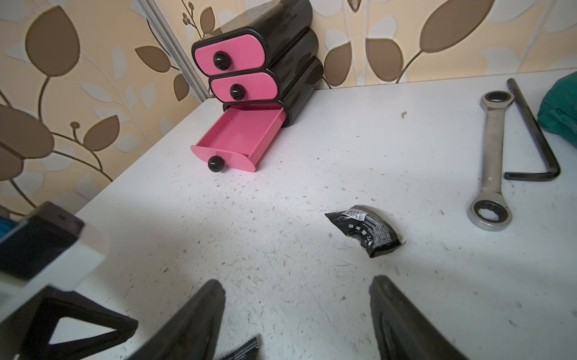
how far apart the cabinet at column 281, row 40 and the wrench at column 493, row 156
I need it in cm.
36.0 cm
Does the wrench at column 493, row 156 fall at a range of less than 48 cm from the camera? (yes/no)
Yes.
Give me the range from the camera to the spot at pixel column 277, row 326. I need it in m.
Maybe 0.211 m.
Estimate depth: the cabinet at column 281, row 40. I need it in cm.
Estimated at 36.7 cm.
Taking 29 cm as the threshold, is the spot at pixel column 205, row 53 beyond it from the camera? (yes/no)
Yes.
